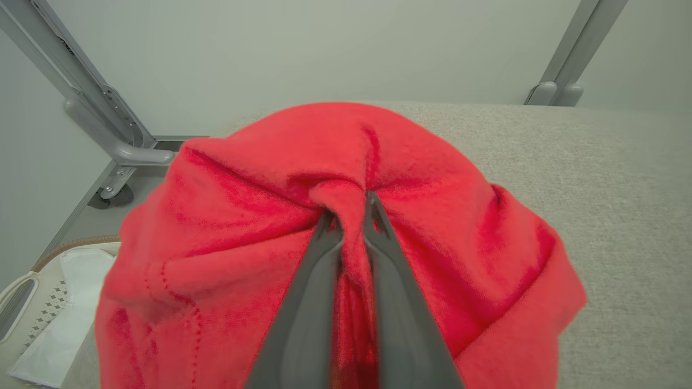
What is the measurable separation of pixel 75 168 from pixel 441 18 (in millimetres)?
814

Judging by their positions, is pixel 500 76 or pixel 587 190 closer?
pixel 587 190

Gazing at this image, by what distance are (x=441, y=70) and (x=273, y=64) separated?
341 mm

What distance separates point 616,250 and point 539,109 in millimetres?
175

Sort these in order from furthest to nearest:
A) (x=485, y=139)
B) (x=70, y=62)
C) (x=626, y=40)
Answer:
(x=70, y=62) > (x=626, y=40) > (x=485, y=139)

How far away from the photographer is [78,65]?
54.6 cm

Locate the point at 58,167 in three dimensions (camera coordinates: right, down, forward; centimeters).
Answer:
(-60.8, -3.5, 51.9)

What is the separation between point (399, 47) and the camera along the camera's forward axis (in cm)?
49.2

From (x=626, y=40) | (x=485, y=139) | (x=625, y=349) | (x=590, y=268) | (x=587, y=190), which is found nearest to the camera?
(x=625, y=349)

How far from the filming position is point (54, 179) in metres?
0.512

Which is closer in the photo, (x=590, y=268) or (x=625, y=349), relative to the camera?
(x=625, y=349)

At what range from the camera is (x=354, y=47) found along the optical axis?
50.2 centimetres

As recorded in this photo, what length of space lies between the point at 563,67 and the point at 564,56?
0.074 feet

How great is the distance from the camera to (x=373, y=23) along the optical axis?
46.6 cm

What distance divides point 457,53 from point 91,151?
2.727ft

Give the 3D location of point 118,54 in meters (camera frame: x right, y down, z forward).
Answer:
(-0.519, -0.295, 0.567)

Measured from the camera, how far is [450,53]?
489 mm

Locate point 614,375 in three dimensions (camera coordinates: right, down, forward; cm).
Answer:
(14.2, 10.2, 12.9)

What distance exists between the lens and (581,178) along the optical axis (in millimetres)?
212

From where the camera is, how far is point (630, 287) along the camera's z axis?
6.12 inches

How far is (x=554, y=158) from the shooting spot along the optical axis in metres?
0.229

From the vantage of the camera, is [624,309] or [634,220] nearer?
[624,309]

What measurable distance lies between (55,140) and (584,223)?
85.0cm
